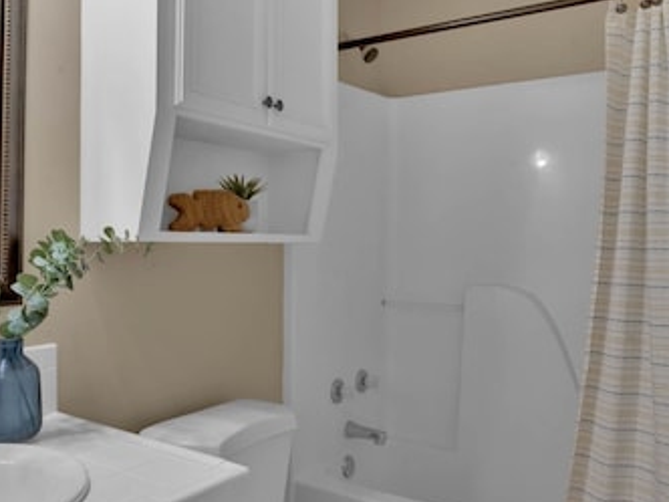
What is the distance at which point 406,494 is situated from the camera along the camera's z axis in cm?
284

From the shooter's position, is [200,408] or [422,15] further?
[422,15]

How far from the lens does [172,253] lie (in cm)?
193

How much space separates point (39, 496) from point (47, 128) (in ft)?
2.75

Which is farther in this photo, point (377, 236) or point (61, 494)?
point (377, 236)

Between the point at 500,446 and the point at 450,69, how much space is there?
1.48 meters

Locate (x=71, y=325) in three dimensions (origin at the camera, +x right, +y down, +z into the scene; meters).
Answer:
(-0.63, 0.18, 1.62)

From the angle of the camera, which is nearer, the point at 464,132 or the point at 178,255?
the point at 178,255

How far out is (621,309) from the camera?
77.0 inches

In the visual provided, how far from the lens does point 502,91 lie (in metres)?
2.75

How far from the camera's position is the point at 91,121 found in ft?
5.28

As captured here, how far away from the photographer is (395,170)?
2954 millimetres

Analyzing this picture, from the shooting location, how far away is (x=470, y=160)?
281 cm

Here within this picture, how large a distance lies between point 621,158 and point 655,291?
14.5 inches

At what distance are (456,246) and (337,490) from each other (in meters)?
1.08

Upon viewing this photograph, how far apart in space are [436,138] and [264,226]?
3.21 ft

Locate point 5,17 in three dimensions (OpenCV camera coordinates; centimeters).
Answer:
(-72, -51, 146)

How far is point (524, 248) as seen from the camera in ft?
8.92

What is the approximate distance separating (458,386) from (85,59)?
73.2 inches

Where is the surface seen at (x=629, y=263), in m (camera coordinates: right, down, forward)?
(0.75, 0.03, 1.95)

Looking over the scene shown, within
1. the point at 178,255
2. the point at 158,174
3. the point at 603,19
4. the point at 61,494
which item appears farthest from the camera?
the point at 603,19

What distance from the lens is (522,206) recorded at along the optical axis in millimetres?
2724

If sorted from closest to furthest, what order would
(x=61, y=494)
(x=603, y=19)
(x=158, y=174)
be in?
(x=61, y=494) → (x=158, y=174) → (x=603, y=19)
